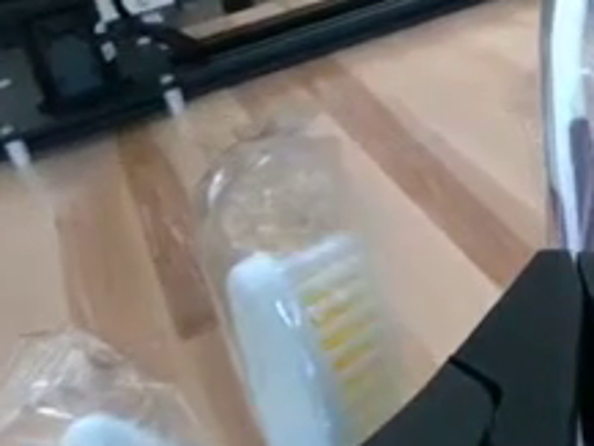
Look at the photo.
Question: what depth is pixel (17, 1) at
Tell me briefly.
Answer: Around 0.225 meters.

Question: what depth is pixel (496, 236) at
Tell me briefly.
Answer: Around 0.422 meters.

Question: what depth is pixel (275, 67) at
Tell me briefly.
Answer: Around 0.692 meters.

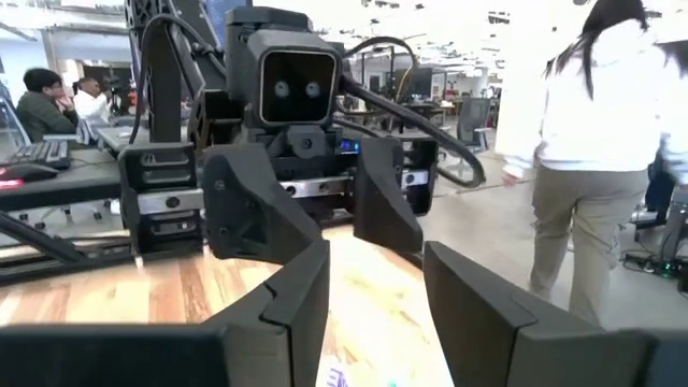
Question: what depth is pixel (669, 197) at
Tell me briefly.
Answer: Around 2.783 meters.

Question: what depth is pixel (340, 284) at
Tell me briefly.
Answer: Around 0.536 meters.

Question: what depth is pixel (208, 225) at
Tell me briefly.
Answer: Around 0.171 meters.

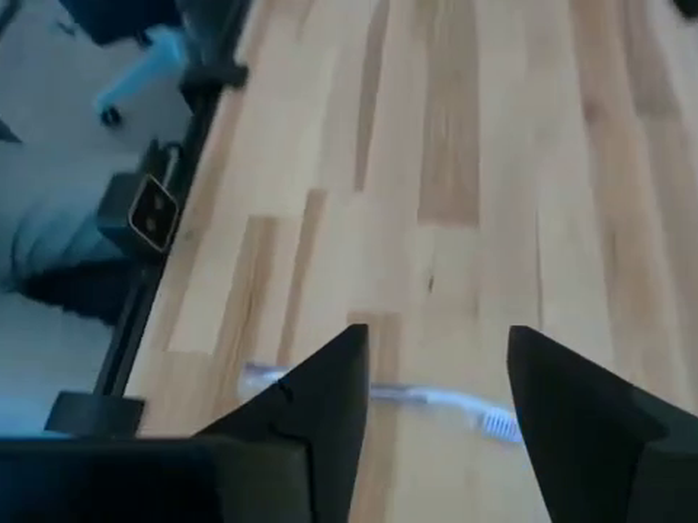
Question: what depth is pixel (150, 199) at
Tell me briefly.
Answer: Around 0.344 meters.

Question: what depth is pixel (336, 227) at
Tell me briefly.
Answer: Around 0.361 meters.

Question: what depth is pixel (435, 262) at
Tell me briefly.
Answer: Around 0.337 meters.

